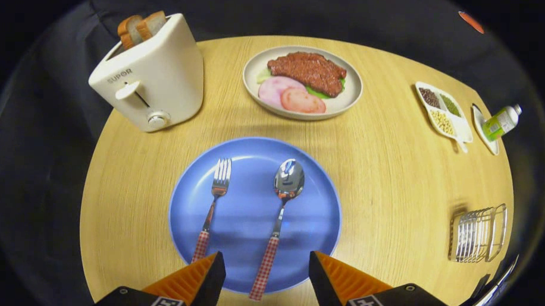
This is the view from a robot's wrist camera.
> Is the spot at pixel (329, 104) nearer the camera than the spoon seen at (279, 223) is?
no
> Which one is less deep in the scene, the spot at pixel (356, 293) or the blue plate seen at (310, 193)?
the spot at pixel (356, 293)
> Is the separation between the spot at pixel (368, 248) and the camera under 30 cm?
yes
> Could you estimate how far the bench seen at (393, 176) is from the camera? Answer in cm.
~24.8 cm
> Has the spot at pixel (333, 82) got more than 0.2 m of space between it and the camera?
yes
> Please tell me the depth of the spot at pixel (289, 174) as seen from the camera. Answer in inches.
~9.2 in
